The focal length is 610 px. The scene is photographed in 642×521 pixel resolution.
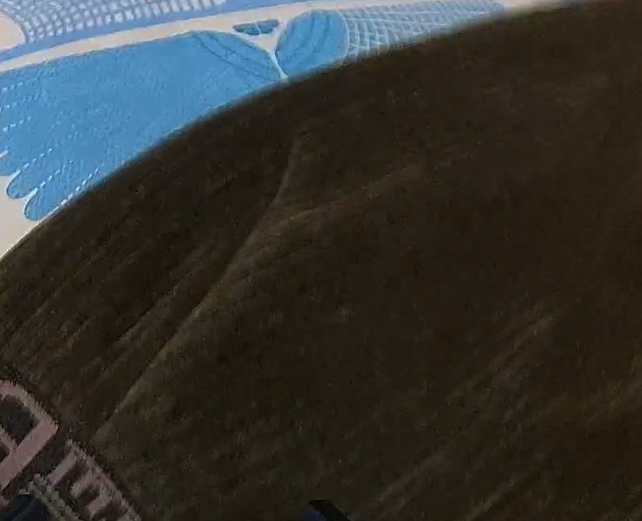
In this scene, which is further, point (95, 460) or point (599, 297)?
point (599, 297)

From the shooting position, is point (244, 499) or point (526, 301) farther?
point (526, 301)

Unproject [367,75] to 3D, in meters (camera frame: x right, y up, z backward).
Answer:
(0.021, 0.074, -0.235)

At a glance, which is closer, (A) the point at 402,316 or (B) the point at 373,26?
(A) the point at 402,316

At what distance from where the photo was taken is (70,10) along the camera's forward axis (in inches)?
10.73

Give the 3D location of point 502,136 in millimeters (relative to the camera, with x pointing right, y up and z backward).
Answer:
(72, 50, -228)

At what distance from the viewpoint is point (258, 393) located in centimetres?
15.7

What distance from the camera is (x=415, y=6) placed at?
0.985ft

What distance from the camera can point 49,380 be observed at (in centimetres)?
14.3

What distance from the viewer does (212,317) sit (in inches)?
6.49

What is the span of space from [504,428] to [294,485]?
0.063 metres

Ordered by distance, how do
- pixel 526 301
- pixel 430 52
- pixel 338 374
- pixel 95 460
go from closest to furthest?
pixel 95 460, pixel 338 374, pixel 526 301, pixel 430 52

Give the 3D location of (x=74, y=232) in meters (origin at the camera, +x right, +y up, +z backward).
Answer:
(-0.072, 0.010, -0.169)

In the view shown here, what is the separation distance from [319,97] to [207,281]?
91mm

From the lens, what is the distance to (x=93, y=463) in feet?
0.443

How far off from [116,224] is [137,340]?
1.50 inches

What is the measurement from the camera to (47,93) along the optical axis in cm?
23.9

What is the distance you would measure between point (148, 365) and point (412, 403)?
73 millimetres

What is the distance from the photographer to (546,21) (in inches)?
11.10

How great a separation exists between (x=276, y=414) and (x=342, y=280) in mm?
45

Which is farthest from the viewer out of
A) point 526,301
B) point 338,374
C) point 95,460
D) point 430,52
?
point 430,52

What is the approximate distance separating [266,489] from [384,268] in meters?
0.075

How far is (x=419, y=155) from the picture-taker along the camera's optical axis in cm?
21.4
